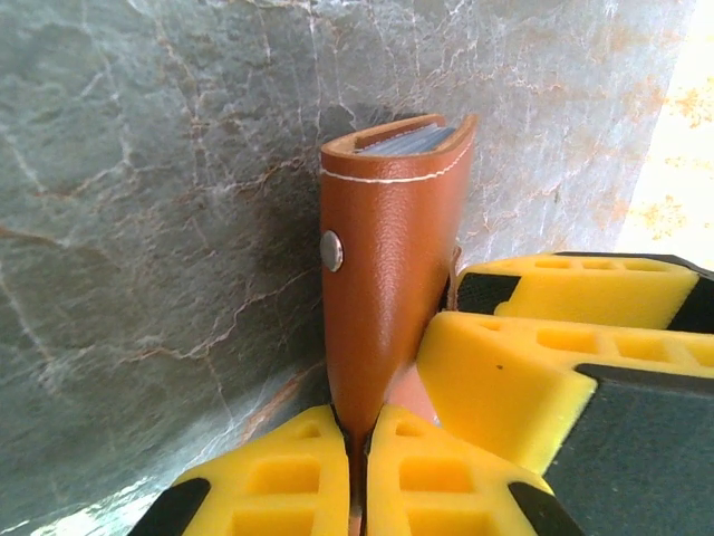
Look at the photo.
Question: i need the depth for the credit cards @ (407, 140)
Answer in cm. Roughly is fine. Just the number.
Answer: 9

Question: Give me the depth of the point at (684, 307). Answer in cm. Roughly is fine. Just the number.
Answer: 11

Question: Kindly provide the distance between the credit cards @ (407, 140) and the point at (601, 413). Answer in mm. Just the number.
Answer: 63

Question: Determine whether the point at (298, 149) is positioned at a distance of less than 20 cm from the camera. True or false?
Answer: True

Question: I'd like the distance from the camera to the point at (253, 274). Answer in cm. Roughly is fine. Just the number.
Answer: 9

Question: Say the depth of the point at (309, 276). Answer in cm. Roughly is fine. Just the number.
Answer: 11

